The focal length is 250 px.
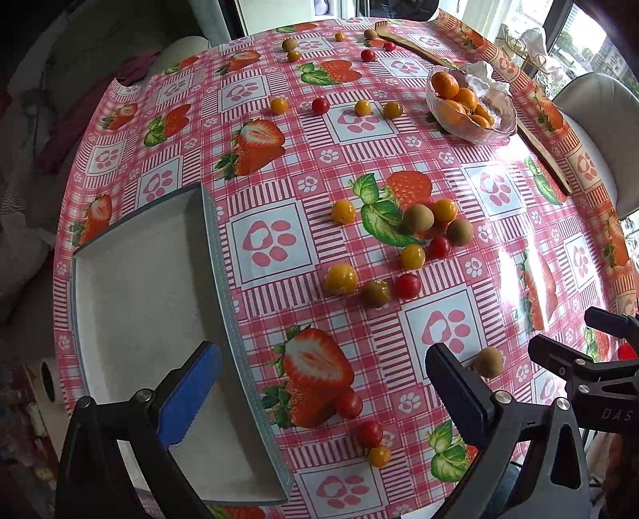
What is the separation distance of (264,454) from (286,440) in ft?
0.085

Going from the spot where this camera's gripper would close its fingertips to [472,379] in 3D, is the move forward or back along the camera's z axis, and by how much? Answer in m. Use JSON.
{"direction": "back", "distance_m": 0.057}

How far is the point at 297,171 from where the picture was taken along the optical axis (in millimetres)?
231

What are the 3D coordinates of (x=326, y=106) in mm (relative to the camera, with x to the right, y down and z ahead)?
(6, -191, 238)

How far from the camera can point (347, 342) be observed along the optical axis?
0.194 m

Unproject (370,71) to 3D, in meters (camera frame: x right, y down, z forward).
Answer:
(0.072, -0.296, 0.270)

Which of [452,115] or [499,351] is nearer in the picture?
[499,351]

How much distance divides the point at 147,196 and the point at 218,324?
7.54 inches

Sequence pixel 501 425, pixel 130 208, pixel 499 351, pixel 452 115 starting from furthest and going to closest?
1. pixel 130 208
2. pixel 452 115
3. pixel 499 351
4. pixel 501 425

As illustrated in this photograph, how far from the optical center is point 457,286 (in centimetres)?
19.8

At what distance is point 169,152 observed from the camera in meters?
0.253

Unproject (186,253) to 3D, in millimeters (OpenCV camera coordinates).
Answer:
(-132, -19, 214)

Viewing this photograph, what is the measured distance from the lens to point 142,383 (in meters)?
0.185

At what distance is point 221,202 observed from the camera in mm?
229

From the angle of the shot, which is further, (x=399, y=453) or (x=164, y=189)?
(x=164, y=189)

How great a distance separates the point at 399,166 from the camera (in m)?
0.228

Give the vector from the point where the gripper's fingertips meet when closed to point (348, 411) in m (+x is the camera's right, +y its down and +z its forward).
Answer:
(0.020, 0.069, 0.033)

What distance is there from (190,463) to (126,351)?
136mm

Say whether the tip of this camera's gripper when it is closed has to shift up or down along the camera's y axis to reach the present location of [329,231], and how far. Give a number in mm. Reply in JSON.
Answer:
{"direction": "up", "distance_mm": 71}

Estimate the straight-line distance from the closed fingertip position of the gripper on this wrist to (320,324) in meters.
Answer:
0.068

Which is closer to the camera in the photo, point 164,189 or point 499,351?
point 499,351

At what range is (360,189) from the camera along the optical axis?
8.77 inches

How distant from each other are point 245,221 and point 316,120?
0.484 ft

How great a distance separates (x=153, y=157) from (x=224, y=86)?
0.153 meters

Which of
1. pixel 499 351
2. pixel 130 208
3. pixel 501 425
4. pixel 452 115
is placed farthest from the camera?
pixel 130 208

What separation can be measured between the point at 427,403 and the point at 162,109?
53.5 centimetres

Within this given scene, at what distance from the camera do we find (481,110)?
22.7 cm
